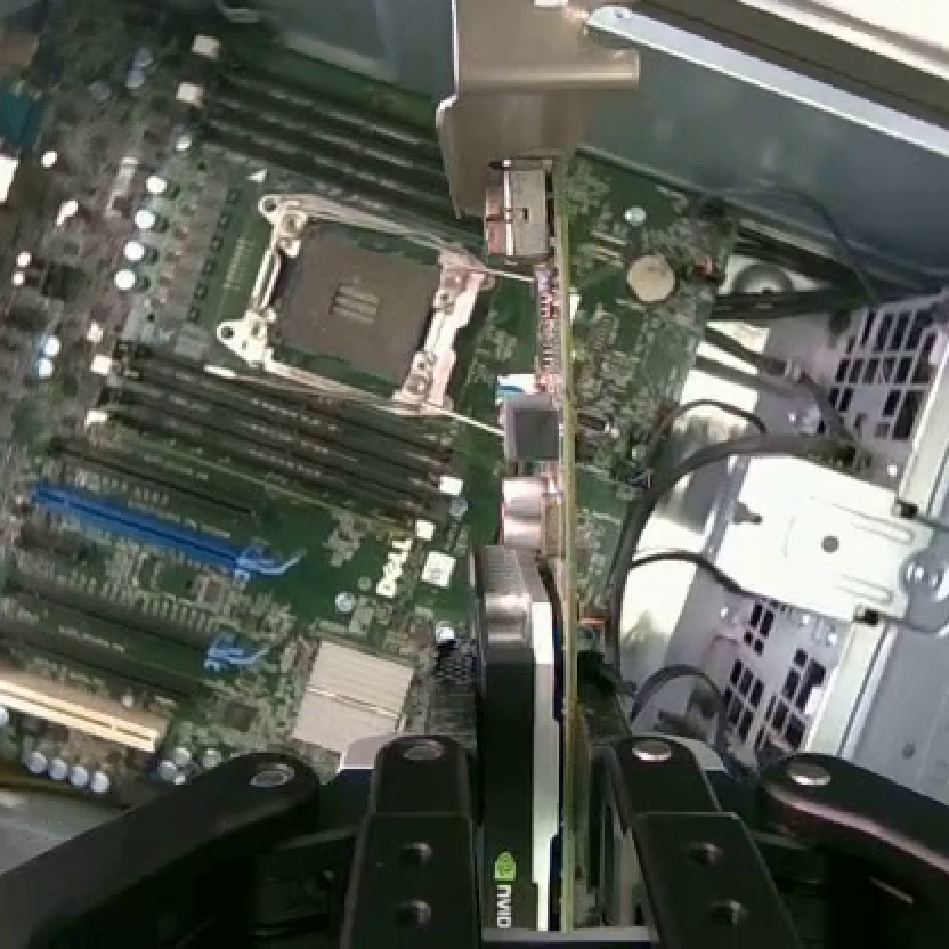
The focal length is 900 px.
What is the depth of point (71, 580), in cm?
37.7
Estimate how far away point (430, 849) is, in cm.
8.3
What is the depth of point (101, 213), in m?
0.37
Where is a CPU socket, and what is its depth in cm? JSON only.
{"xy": [352, 315], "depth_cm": 37.6}
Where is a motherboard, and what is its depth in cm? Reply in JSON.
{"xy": [229, 338], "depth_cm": 37.5}
